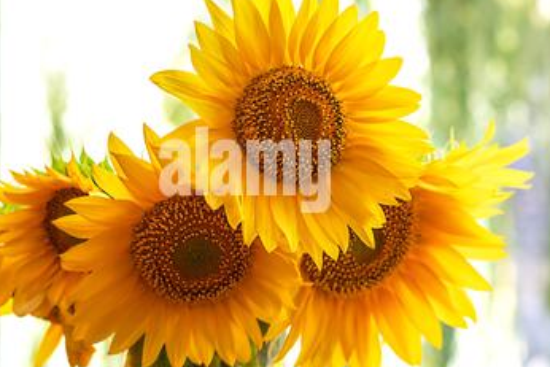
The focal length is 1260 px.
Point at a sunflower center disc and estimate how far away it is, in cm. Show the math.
Location: (188, 250)
Edge pixels: (135, 226), (244, 275)
Size in the image = √((244 - 135)² + (275 - 226)²) = 120 px
True size ≈ 7.1 cm
Distance = focal length · true size / size in the image = 1260 · 7.1 / 120 = 74.5 cm
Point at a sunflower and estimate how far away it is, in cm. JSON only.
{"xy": [301, 105], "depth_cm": 72.1}
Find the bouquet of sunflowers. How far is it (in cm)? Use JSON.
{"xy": [248, 218], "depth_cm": 71.3}
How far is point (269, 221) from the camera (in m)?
0.717
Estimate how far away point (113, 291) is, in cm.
74.7
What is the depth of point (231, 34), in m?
0.716
